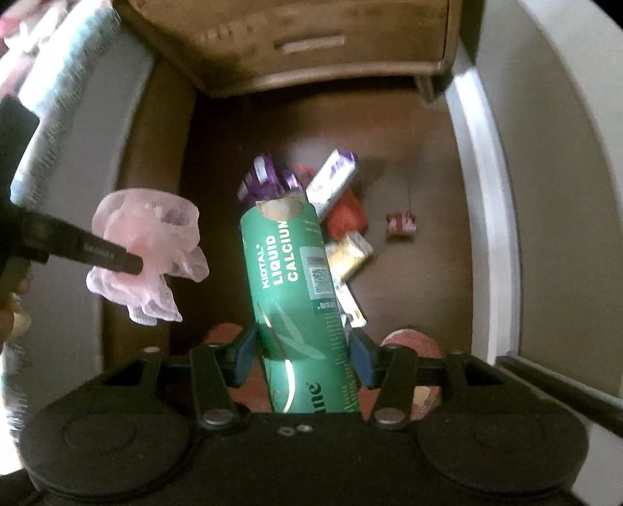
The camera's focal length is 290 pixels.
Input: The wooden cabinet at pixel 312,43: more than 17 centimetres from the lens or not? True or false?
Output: true
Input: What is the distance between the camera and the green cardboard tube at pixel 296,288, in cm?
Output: 12.6 centimetres
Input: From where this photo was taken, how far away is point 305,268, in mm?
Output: 129 millimetres
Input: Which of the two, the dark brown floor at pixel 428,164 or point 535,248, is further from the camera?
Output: the dark brown floor at pixel 428,164
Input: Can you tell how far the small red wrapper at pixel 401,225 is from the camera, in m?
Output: 0.537 metres
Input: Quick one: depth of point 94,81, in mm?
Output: 258 millimetres
